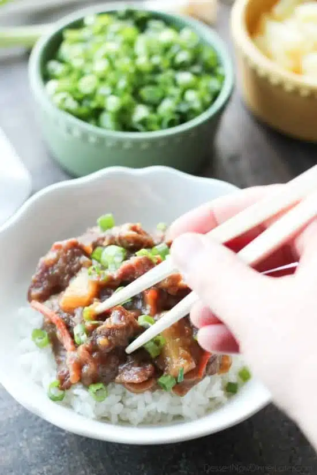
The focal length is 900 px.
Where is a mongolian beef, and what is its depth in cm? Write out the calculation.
Position in the image: (119, 323)
Opposite edges: (55, 244), (181, 394)
Apparent span = √((181 - 55)² + (394 - 244)²) = 196 px
Real span ≈ 9.9 cm
Depth = focal length · real span / apparent span = 900 · 9.9 / 196 = 45.5 cm
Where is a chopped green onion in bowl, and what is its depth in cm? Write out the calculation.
Position in the image: (132, 73)
Opposite edges: (44, 69), (222, 76)
Apparent span = √((222 - 44)² + (76 - 69)²) = 178 px
Real span ≈ 11.2 cm
Depth = focal length · real span / apparent span = 900 · 11.2 / 178 = 56.6 cm
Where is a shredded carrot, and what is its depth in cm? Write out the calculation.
Position in the image: (57, 323)
Opposite edges: (34, 300), (75, 350)
Apparent span = √((75 - 34)² + (350 - 300)²) = 65 px
Real span ≈ 3.3 cm
Depth = focal length · real span / apparent span = 900 · 3.3 / 65 = 45.7 cm
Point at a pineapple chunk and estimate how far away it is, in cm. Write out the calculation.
Position in the image: (79, 292)
Opposite edges: (63, 311), (90, 279)
Apparent span = √((90 - 63)² + (311 - 279)²) = 42 px
Real span ≈ 2.1 cm
Depth = focal length · real span / apparent span = 900 · 2.1 / 42 = 45.0 cm
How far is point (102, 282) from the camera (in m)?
0.46
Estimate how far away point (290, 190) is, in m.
0.40
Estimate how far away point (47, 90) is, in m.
0.55
